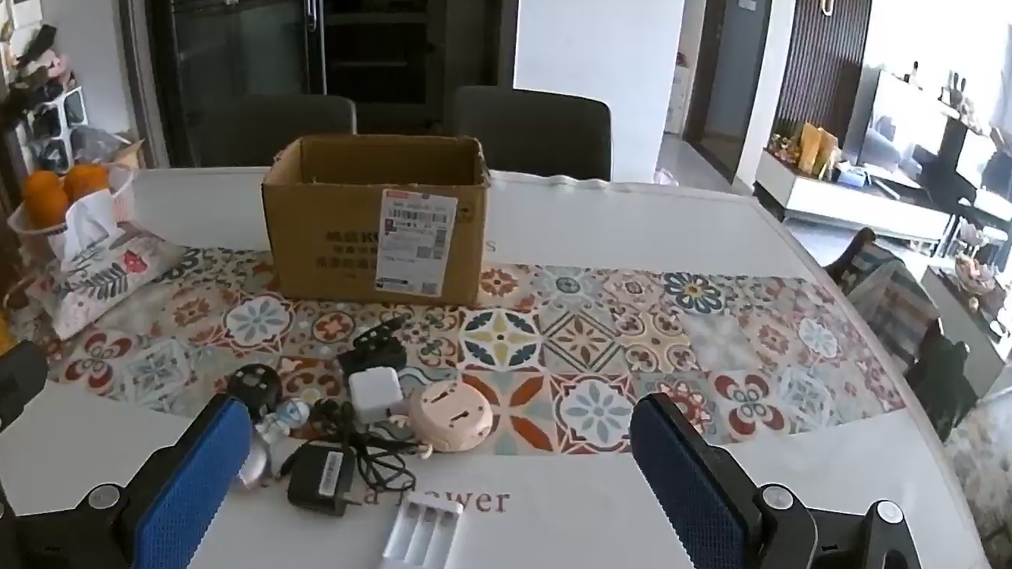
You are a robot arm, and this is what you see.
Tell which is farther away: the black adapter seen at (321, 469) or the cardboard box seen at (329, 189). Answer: the cardboard box
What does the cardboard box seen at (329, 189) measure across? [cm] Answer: 23.2 centimetres
